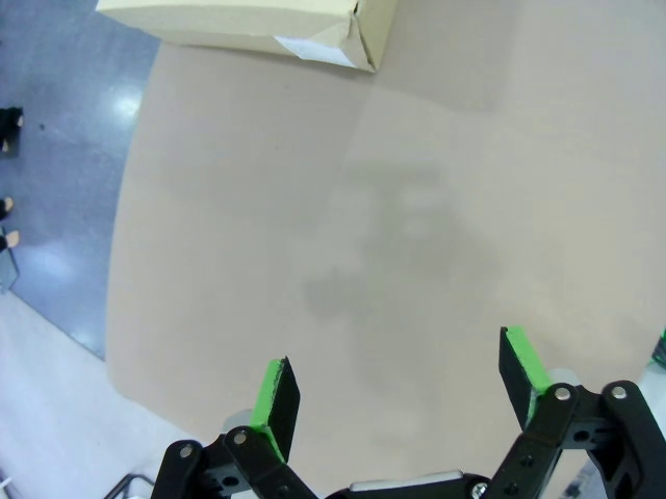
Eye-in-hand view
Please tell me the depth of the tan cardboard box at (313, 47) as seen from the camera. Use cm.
25.2 cm
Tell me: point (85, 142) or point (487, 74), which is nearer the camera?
point (487, 74)
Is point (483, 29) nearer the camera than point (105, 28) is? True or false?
true
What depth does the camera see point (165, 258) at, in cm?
37.0 cm
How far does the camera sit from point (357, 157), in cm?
31.5 cm
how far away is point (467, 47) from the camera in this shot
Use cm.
27.8 cm
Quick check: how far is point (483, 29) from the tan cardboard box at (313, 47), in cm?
15.3 cm
